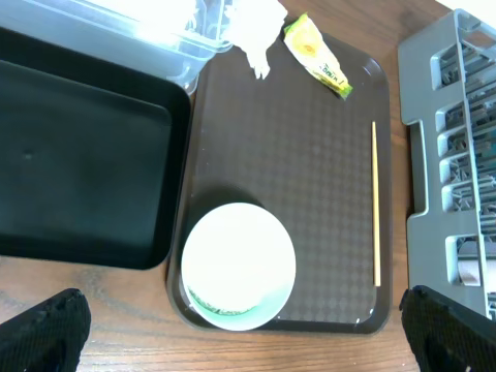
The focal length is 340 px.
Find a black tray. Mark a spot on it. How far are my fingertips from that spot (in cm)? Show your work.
Where the fingertips would meet: pixel (240, 304), depth ≈ 9.5 cm
Black tray: pixel (49, 129), depth ≈ 31.4 cm
Ahead = object depth - fingertip depth = 31.4 - 9.5 = 21.9 cm
Right of the fingertips ≈ -18.3 cm
Down from the fingertips ≈ -8.7 cm
Total distance = √(ahead² + right² + down²) = √(21.9² + (-18.3)² + (-8.7)²) = 29.8 cm
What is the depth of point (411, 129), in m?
0.542
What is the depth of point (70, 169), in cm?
31.6
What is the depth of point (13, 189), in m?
0.293
